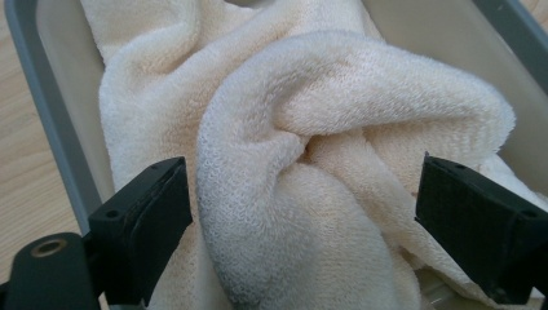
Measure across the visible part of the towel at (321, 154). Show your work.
True size ≈ 15.9 cm
Endpoints: (109, 154), (495, 154)
Size in pixels = 495 − 109 = 386 px
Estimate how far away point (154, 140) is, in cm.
12.0
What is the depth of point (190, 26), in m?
0.148
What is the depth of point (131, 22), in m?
0.151
